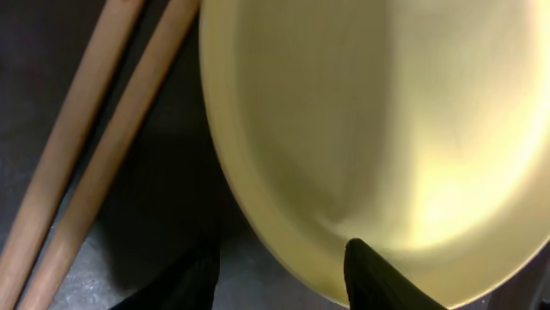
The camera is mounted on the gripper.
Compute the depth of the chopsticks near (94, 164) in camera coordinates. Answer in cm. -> It's roughly 7.8 centimeters from the lens.
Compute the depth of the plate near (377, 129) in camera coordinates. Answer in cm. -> It's roughly 11.2 centimeters from the lens.
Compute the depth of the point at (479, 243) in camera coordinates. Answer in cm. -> It's roughly 13.2 centimeters from the lens.
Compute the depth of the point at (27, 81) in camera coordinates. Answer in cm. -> It's roughly 7.1 centimeters from the lens.
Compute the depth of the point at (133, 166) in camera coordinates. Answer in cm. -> It's roughly 8.3 centimeters from the lens.
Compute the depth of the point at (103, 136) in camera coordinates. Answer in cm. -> It's roughly 7.7 centimeters from the lens.
